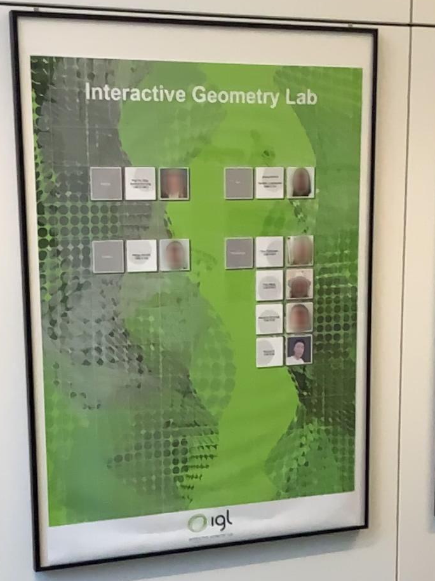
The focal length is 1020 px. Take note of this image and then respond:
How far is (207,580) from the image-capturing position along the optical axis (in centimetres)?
259

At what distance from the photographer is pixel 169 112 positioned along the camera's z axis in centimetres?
244

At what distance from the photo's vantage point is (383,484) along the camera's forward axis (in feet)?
9.07

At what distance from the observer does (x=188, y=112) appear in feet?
8.08

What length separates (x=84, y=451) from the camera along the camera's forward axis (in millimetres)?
2425

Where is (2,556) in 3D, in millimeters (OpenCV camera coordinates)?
(-514, 635, 2374)

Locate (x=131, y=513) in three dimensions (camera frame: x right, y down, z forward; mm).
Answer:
(-213, 552, 2482)

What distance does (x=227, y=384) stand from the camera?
2547 mm

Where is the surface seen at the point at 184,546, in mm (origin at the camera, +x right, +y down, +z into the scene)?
(-84, 651, 2539)

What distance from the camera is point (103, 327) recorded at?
242 centimetres

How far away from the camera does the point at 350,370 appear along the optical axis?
2.68 meters

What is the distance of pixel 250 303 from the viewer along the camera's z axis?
8.38 ft
